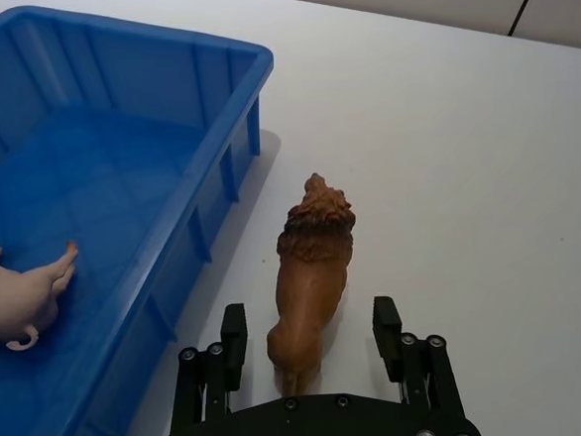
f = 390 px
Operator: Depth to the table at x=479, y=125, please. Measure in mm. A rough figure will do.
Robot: That's 320 mm.
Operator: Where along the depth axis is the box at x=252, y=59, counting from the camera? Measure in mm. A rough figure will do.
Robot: 240 mm, roughly.
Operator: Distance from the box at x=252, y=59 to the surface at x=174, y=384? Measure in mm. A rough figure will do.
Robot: Straight line: 187 mm.
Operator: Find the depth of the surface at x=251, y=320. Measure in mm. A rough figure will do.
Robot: 206 mm.
